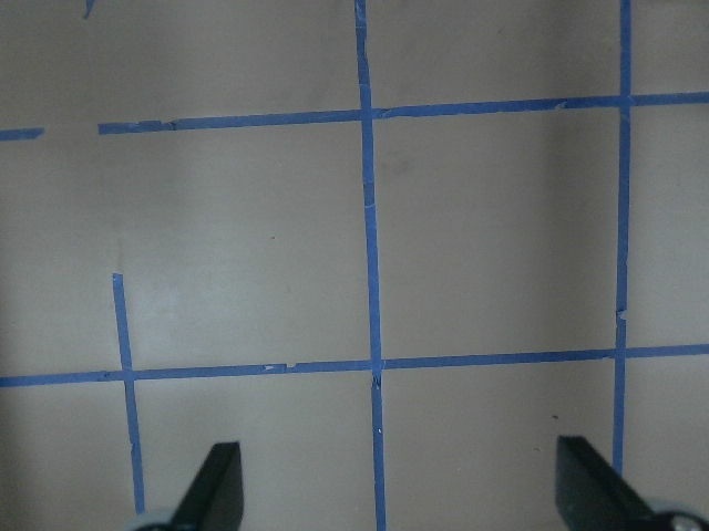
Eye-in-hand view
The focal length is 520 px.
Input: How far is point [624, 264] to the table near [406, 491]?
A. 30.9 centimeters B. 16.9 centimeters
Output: A
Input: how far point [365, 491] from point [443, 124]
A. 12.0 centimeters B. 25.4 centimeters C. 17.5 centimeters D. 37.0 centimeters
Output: D
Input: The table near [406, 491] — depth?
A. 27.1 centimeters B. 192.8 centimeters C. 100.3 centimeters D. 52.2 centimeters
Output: D
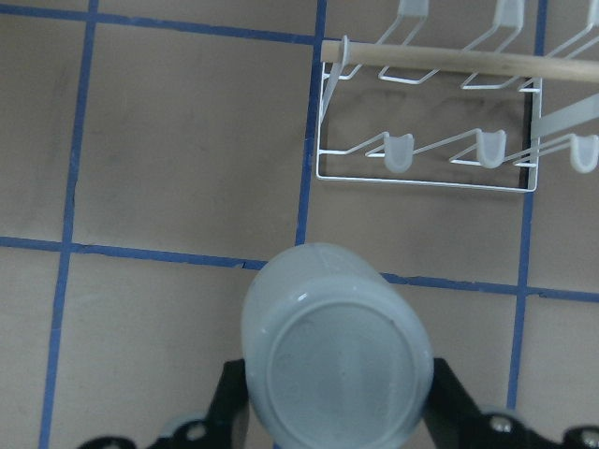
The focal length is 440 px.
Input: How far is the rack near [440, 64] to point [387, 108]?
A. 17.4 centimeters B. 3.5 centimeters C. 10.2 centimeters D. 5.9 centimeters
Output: A
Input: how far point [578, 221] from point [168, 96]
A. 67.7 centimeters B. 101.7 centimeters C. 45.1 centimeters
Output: C
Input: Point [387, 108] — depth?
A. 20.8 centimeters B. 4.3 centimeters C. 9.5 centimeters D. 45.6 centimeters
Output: D
